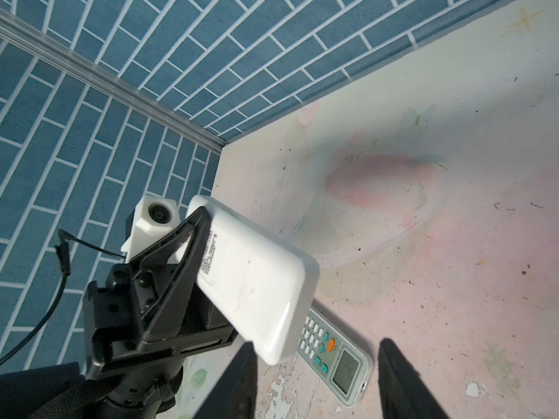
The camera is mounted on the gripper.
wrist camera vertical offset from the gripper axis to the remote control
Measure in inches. 8.0 inches down
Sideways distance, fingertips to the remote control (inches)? 1.3 inches right
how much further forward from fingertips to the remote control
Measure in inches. roughly 5.3 inches
